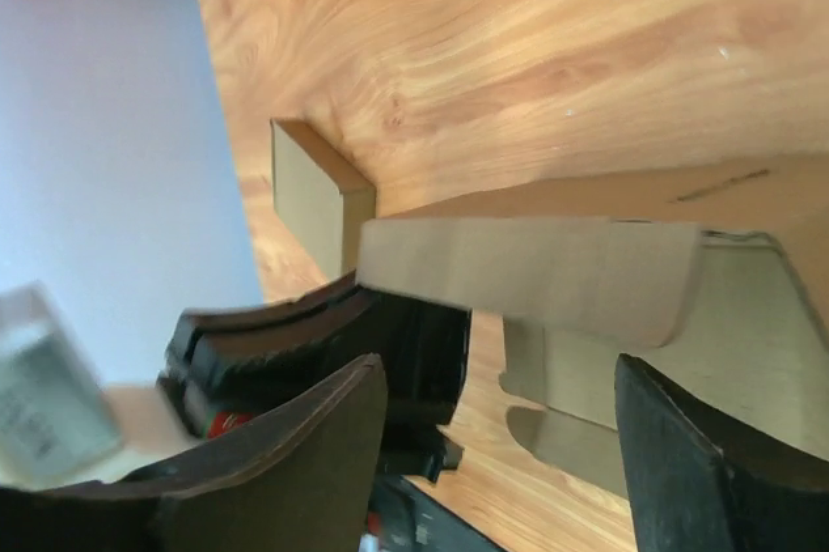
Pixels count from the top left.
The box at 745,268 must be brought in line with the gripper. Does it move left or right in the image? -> left
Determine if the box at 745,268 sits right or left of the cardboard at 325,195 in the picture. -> right
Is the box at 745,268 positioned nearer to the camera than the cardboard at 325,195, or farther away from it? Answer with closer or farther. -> closer
